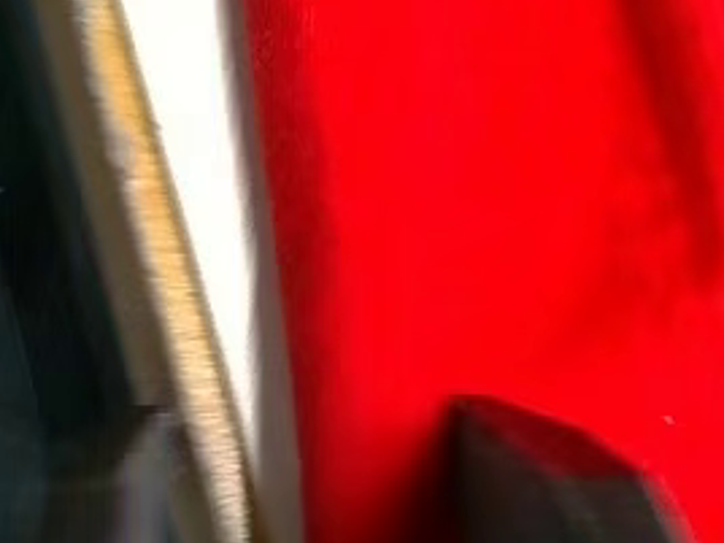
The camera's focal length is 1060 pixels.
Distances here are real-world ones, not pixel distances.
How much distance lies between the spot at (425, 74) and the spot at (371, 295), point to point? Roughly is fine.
1 in.
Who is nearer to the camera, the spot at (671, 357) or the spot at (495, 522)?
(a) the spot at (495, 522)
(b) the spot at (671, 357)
a
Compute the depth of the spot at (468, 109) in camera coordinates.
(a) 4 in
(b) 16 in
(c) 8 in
a
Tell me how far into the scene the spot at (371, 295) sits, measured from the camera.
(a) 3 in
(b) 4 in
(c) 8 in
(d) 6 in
b
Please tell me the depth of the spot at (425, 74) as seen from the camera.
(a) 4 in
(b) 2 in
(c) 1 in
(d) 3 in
a
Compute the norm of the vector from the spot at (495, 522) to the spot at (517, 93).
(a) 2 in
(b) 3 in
a
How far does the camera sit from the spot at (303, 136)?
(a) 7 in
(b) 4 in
b
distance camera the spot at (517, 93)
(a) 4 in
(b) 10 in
a
